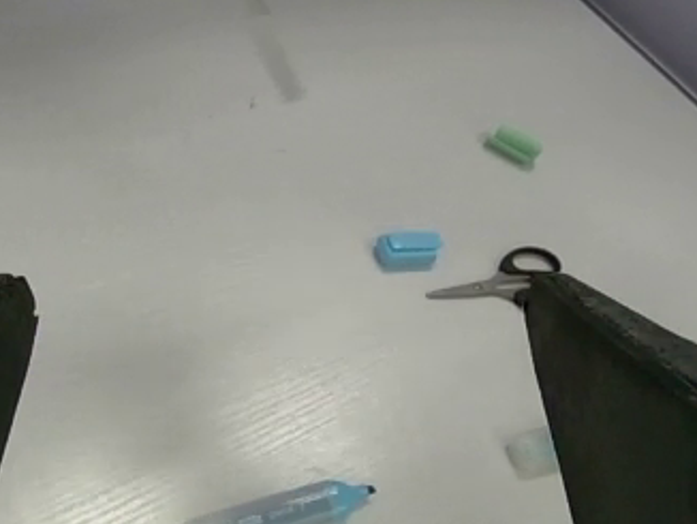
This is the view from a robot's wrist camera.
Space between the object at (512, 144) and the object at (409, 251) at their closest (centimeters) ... 14
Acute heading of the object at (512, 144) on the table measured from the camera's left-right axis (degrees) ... 31
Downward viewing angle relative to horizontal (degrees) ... 48
